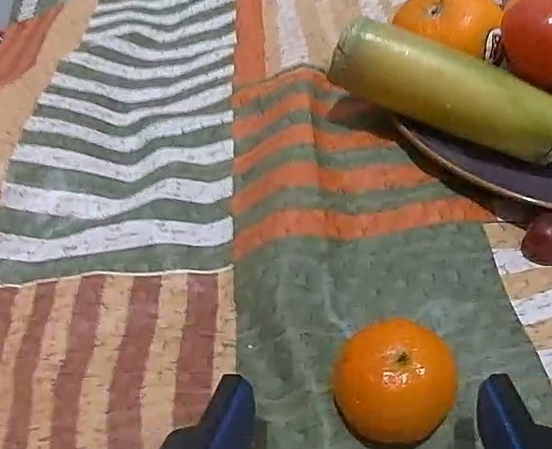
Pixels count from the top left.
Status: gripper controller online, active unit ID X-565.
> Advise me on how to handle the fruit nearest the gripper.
Grip it gently around its sides so the soft fruit isn't crushed or sent rolling.
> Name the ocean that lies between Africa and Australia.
The Indian Ocean lies between Africa and Australia.
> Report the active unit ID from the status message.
X-565
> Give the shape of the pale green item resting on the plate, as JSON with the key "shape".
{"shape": "cylindrical"}
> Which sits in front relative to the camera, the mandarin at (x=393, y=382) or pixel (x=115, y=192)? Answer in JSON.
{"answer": "mandarin at (x=393, y=382)"}
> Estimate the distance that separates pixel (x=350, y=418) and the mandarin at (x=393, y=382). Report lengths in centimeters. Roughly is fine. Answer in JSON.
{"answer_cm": 2}
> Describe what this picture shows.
An orange citrus fruit sits between two dark gripper fingers on a striped patchwork cloth, with a plate of other produce at the upper right.
